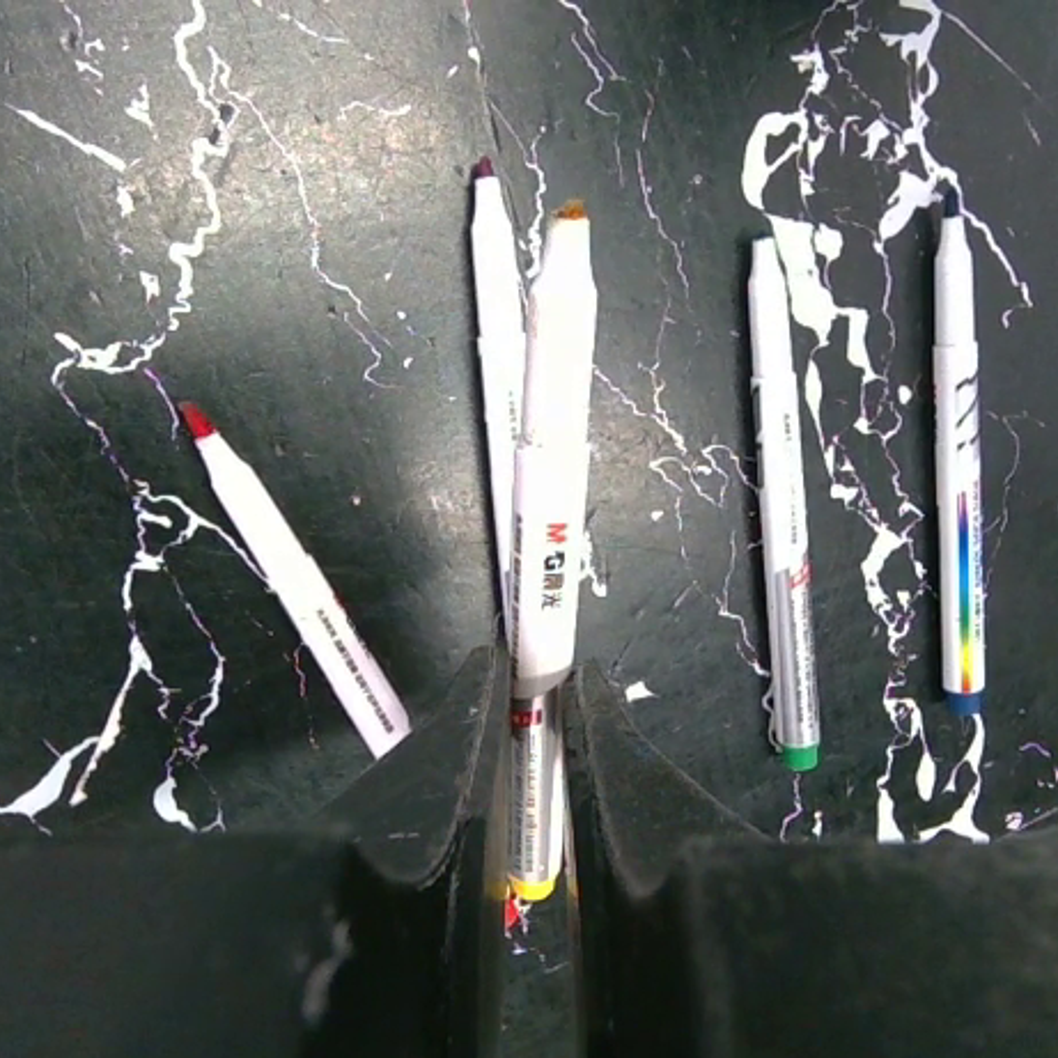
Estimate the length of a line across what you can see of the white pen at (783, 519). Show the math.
Real span: about 12.8 cm
Opposite edges: (767, 239), (799, 770)
Span in the image = sqrt((799 - 767)^2 + (770 - 239)^2) = 532 px
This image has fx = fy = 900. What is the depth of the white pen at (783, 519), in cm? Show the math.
Distance from the camera = focal length * real span / span in the image = 900 * 12.8 / 532 = 21.7 cm
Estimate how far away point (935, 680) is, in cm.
24.8
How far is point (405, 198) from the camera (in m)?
0.171
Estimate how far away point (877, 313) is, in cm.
21.3
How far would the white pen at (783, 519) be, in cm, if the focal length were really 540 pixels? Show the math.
Distance from the camera = focal length * real span / span in the image = 540 * 12.8 / 532 = 13.0 cm
